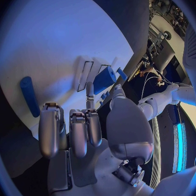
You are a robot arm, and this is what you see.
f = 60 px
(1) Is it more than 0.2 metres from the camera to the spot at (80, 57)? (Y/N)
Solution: N
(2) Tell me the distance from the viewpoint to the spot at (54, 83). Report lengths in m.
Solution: 0.079 metres
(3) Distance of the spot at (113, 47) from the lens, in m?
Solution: 0.122 metres
